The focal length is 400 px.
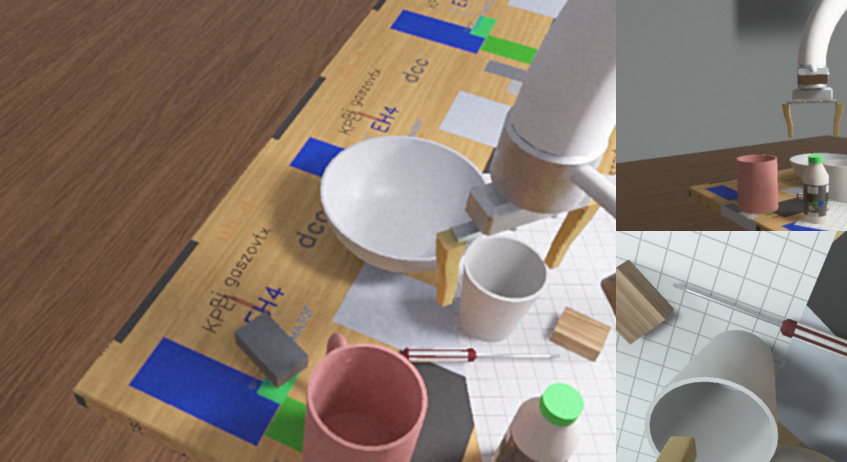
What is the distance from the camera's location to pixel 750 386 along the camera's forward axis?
0.787ft

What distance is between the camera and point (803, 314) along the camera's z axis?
0.30 metres

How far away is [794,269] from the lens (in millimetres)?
284

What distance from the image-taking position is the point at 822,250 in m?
0.27

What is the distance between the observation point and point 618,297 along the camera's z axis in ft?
0.98
